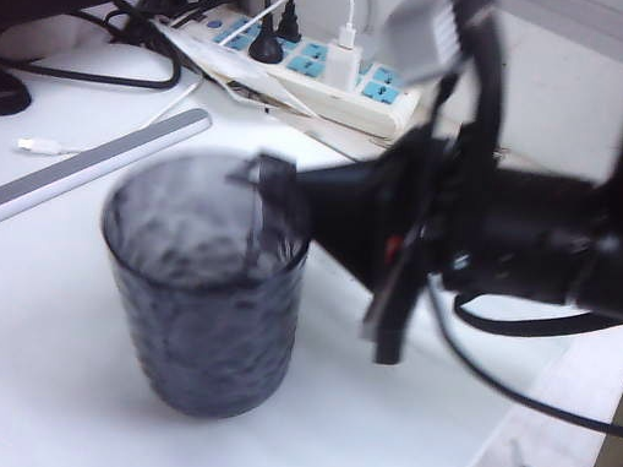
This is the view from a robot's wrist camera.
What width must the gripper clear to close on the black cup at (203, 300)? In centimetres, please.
Around 7.2 cm across.
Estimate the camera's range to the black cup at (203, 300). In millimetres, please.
197 mm.
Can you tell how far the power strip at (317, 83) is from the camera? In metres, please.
Looks like 0.573 m.
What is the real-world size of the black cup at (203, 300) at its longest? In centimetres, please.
About 12.3 cm, I think.
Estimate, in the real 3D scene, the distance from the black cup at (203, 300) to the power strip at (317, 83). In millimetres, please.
The distance is about 428 mm.
